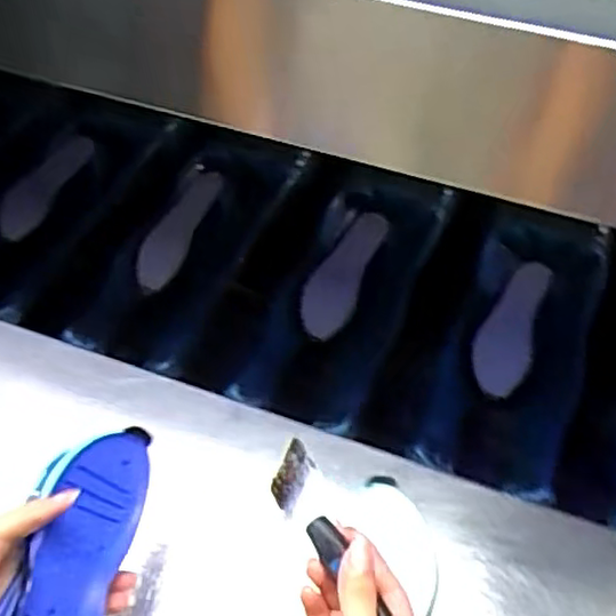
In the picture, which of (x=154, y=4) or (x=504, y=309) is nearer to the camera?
(x=154, y=4)

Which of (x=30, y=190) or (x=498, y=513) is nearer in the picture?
(x=498, y=513)

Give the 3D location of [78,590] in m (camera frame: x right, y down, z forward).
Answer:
(-0.154, 0.189, 0.503)

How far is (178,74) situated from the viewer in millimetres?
567

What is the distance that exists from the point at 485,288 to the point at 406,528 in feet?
1.14

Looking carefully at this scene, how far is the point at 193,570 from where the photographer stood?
1.978 feet

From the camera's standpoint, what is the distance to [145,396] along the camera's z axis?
0.71m

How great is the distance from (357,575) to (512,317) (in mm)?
439

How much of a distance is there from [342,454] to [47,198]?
19.66 inches

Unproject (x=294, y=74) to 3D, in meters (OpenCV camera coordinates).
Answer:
(-0.009, -0.153, 0.505)

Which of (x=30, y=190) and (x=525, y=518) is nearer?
(x=525, y=518)

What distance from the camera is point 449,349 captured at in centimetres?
78.7

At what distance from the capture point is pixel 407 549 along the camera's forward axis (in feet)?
1.95

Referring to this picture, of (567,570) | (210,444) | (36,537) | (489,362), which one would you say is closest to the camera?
(36,537)

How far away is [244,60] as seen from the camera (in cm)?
51.6

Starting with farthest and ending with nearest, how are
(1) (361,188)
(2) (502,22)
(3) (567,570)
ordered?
(1) (361,188) → (3) (567,570) → (2) (502,22)

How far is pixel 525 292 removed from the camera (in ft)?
2.56

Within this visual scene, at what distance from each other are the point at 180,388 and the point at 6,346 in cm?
18.1

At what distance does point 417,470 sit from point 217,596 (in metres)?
0.20

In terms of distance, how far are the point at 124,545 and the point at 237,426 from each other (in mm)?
170

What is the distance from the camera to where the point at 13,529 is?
0.46 metres

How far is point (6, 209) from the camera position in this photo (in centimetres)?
92.0

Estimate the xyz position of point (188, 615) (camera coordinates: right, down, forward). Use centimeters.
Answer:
(-9.3, 23.8, 58.1)
